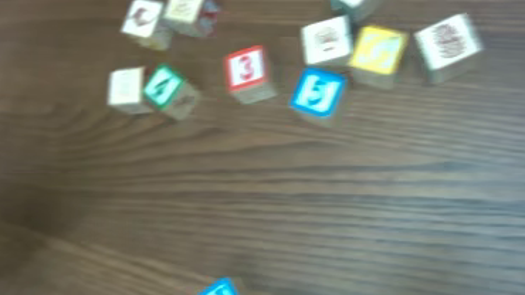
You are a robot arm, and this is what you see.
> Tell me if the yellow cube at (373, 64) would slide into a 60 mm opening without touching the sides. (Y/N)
Y
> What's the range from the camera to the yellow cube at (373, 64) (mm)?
308 mm
